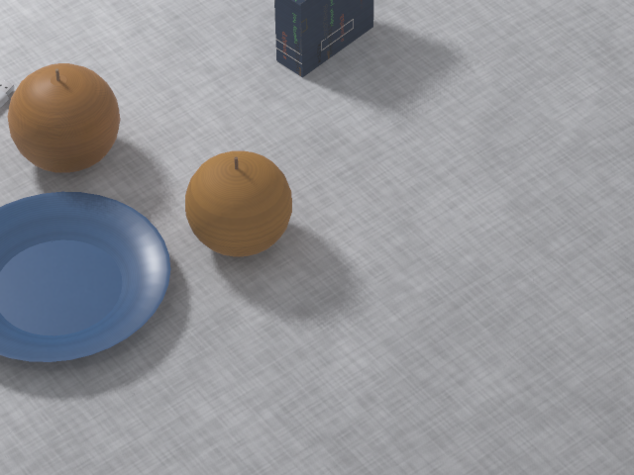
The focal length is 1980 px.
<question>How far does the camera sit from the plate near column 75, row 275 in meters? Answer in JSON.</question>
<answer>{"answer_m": 1.39}</answer>
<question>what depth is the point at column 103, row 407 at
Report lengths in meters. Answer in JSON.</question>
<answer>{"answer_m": 1.32}</answer>
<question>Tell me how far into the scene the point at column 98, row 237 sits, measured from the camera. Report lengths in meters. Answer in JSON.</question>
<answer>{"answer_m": 1.41}</answer>
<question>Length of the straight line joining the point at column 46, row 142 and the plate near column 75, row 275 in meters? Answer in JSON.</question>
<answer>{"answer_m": 0.10}</answer>
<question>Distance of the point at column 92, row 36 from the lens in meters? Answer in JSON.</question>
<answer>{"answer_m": 1.57}</answer>
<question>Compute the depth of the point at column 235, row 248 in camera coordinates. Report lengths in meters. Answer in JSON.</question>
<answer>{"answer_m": 1.38}</answer>
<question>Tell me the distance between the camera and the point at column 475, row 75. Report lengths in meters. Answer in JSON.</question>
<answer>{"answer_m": 1.54}</answer>
